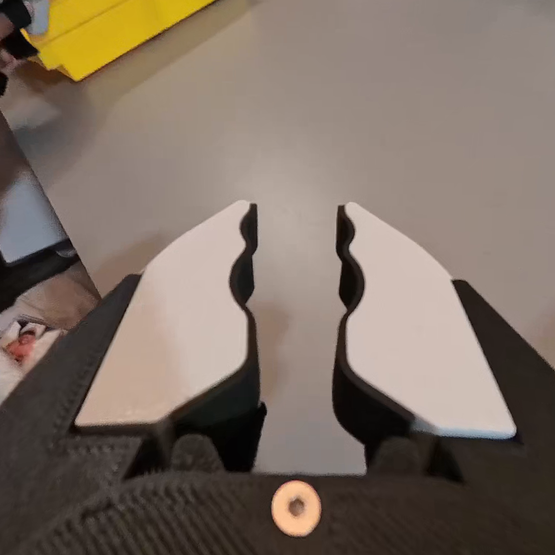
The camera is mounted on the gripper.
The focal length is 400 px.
What's the distance to the spot at pixel (467, 529) from the camera position, in metres? Answer: 0.052 m
Would the spot at pixel (206, 189) be farther from the viewpoint than the spot at pixel (533, 131)? Answer: yes
How far away does the spot at pixel (278, 442) sit from the point where this was shot, in metres? Answer: 0.197 m
